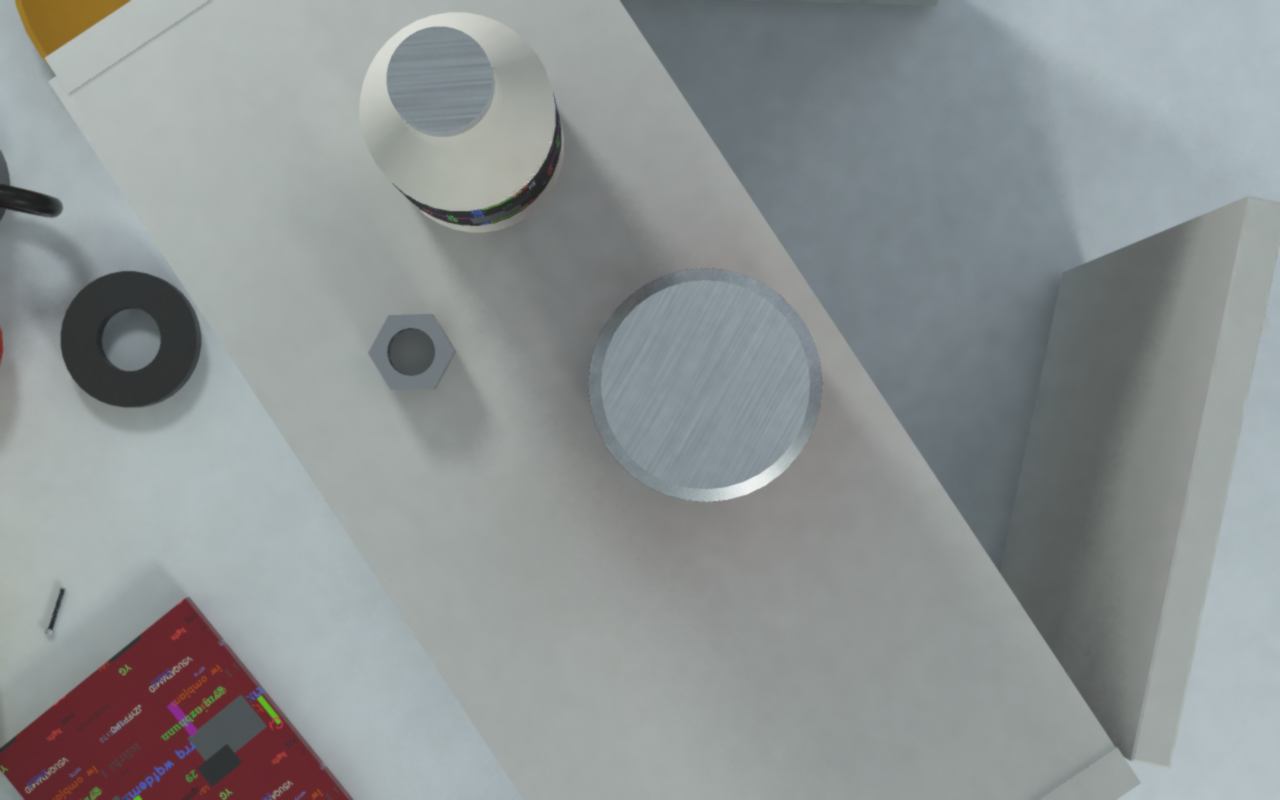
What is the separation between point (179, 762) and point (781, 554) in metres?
0.630

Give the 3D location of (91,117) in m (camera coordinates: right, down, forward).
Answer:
(-0.190, -0.098, 1.257)

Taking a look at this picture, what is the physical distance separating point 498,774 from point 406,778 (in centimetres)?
4.6

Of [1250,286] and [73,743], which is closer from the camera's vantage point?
[1250,286]

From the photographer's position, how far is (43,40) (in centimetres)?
179.4

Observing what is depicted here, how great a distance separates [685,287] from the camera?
1.146 metres

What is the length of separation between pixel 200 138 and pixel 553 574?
0.194m

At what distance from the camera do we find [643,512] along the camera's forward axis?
1.255 m

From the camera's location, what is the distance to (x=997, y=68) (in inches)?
71.88

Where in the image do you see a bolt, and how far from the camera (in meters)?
[55, 613], 1.820 meters

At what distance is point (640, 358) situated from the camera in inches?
45.11

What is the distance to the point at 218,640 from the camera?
5.931ft

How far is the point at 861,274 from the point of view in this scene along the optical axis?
5.987 ft

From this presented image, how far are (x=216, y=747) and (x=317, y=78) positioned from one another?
2.053 ft

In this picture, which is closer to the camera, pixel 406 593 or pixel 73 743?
pixel 406 593

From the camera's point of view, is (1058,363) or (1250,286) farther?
(1058,363)

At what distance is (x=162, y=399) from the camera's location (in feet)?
5.949

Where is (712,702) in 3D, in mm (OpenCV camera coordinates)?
(25, 104, 1255)
